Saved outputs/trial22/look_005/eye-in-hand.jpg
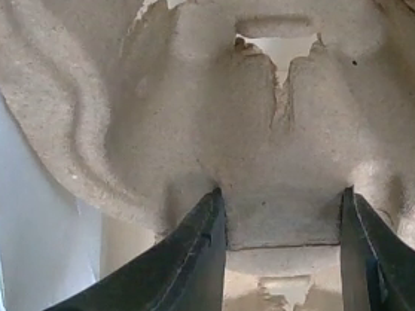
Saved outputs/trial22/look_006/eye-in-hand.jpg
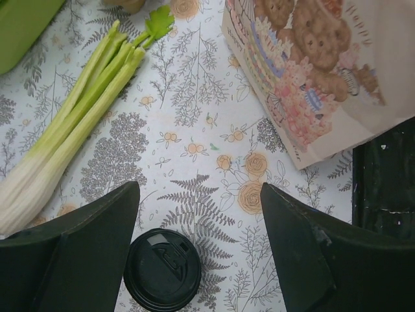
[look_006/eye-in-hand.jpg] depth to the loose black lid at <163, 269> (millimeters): 295
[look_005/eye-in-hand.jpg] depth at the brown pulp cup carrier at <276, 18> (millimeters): 139
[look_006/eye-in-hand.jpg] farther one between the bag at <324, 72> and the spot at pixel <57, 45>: spot at pixel <57, 45>
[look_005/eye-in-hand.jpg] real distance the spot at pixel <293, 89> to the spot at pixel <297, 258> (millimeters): 43
